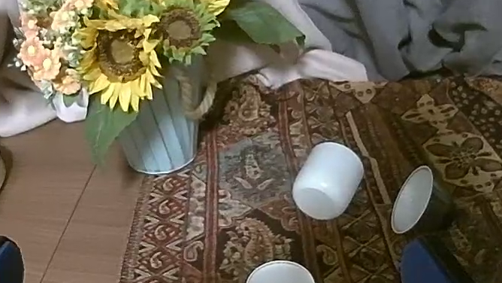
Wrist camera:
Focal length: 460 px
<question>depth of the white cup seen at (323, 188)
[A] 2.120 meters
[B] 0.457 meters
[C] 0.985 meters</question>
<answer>B</answer>
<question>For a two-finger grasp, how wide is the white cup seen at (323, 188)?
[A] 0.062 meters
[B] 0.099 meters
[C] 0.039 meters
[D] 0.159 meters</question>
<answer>A</answer>
